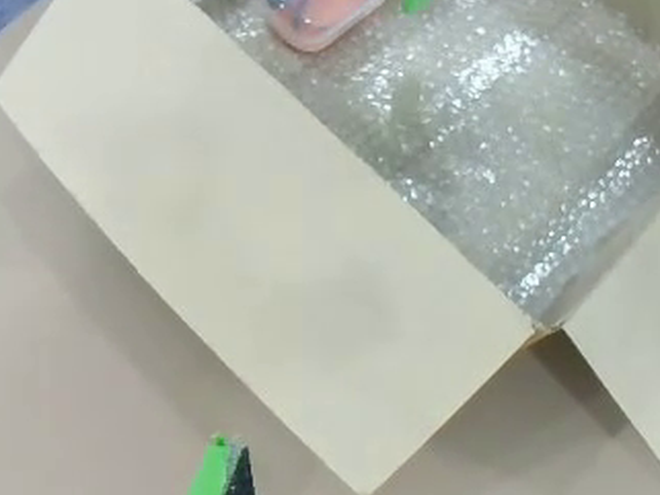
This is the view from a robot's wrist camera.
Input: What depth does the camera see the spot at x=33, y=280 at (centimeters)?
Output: Approx. 45.7 centimeters.
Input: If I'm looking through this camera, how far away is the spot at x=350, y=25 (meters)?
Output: Approx. 0.483 meters.
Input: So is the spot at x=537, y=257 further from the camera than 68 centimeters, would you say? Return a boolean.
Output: False
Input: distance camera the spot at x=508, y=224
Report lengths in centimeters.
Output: Approx. 45.5 centimeters.
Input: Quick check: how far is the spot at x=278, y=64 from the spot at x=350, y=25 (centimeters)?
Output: Approx. 5.5 centimeters.
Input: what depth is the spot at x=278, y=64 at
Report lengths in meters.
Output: Approx. 0.479 meters.
